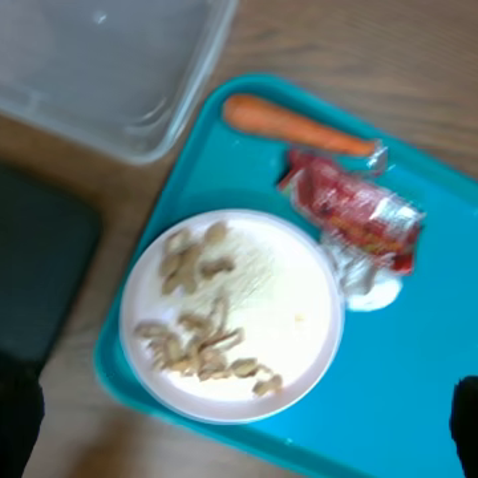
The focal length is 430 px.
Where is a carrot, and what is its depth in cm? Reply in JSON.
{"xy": [260, 118], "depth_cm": 33.7}
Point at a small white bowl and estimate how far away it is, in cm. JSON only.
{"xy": [215, 402], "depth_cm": 38.7}
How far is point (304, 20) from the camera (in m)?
0.353
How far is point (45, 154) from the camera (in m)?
0.353
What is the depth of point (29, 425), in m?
0.091
